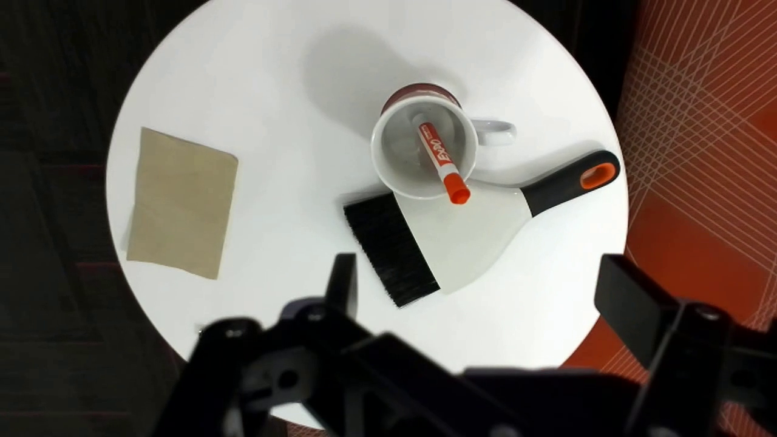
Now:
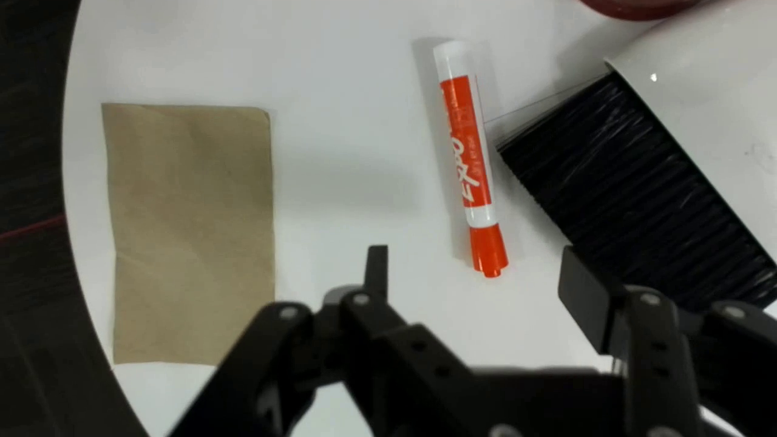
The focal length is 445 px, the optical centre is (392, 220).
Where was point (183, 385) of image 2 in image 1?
[165, 277]
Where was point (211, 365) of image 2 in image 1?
[180, 268]
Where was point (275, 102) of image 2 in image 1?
[241, 155]
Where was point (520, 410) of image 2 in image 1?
on the gripper
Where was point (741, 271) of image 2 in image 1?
[424, 278]
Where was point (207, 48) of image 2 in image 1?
[210, 121]
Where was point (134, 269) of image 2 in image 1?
[146, 215]
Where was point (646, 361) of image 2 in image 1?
on the gripper
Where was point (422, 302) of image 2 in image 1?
[296, 261]
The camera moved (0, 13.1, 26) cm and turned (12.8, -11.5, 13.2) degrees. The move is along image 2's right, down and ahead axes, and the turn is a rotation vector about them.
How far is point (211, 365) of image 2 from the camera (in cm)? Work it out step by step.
Match in image 1: (180, 268)
Lens distortion: small
Corrected for the turn = (180, 268) rotated by (-12.8, 11.5, -13.2) degrees = (299, 403)
Parallax in x = 299 − 211 = 88 px
Pixels from centre = 299 − 392 = -93 px
Depth = (focal length × move right − pixels from centre × move ahead) / parallax = (445 × 0 − (-93) × 26) / 88 = (0 − (-2418)) / 88 = 2418 / 88 = 27.5 cm
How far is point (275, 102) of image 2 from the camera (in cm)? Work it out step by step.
Match in image 1: (241, 155)
Lens distortion: small
Corrected for the turn = (241, 155) rotated by (-12.8, 11.5, -13.2) degrees = (336, 280)
Parallax in y = 280 − 102 = 178 px
Pixels from centre = 280 − 220 = 60 px
Depth = (focal length × move down − pixels from centre × move ahead) / parallax = (445 × 13.1 − 60 × 26) / 178 = (5829.5 − 1560) / 178 = 4269.5 / 178 = 24.0 cm
